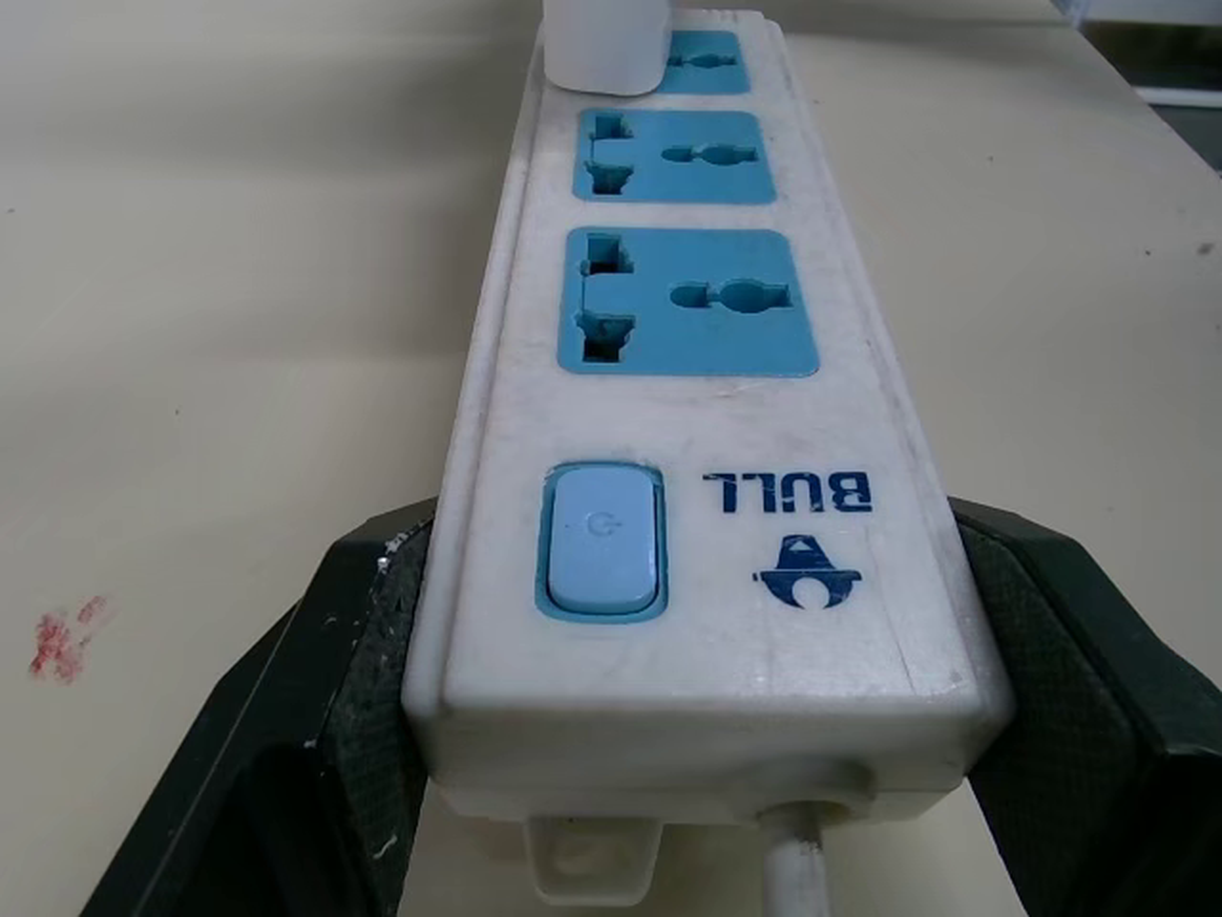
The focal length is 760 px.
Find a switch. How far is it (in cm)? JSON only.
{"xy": [604, 516], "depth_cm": 7.7}
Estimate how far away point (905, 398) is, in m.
0.09
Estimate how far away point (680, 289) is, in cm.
10.4
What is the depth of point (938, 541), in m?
0.08
